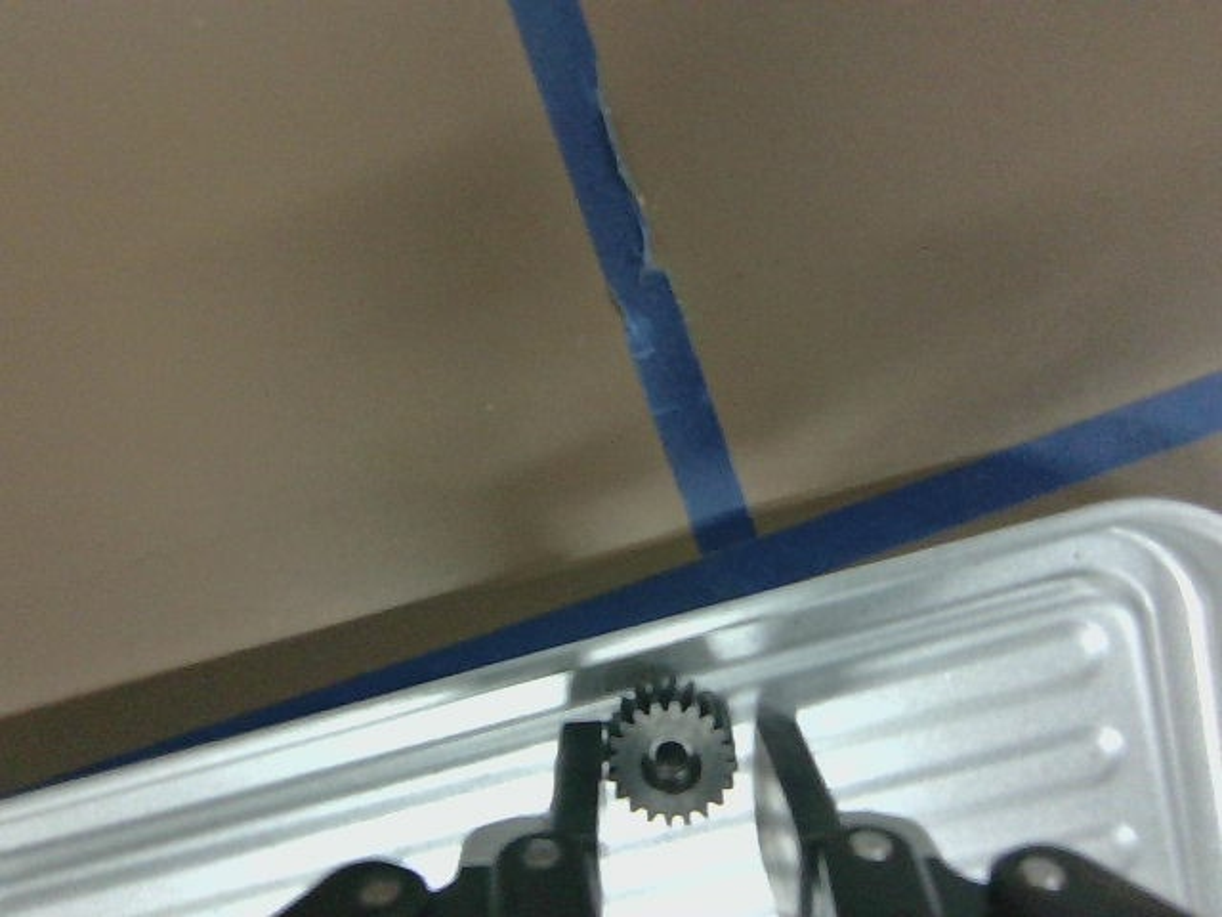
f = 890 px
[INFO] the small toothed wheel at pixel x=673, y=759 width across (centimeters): 2.1
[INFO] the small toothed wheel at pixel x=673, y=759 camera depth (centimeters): 14.6
